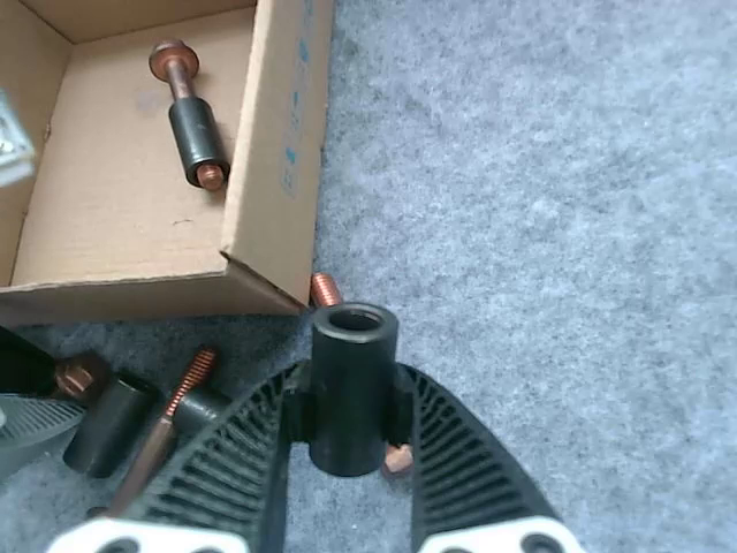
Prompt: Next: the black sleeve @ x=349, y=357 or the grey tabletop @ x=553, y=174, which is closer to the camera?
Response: the black sleeve

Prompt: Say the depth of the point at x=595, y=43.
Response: around 19.5 cm

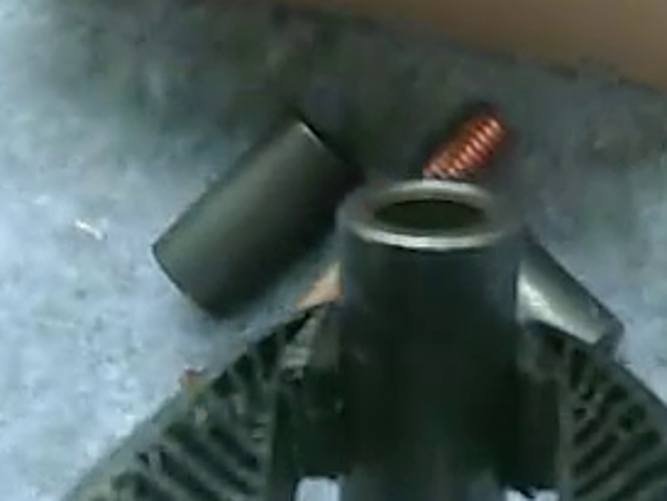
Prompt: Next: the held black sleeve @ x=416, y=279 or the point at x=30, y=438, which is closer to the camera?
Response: the held black sleeve @ x=416, y=279

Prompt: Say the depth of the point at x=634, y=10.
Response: around 14.7 cm

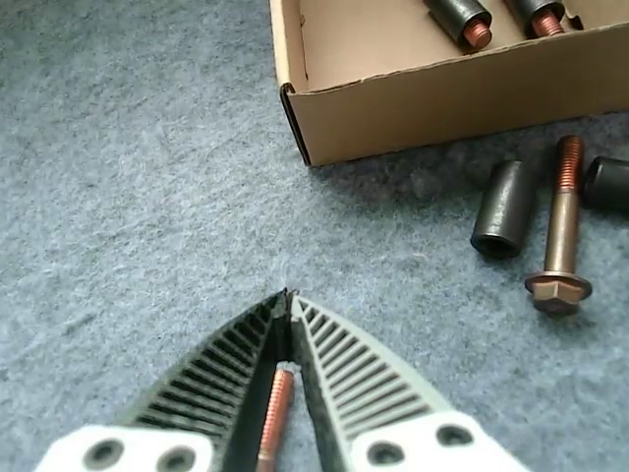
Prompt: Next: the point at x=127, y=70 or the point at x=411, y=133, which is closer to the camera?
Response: the point at x=411, y=133

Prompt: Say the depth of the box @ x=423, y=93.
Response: around 16.6 cm

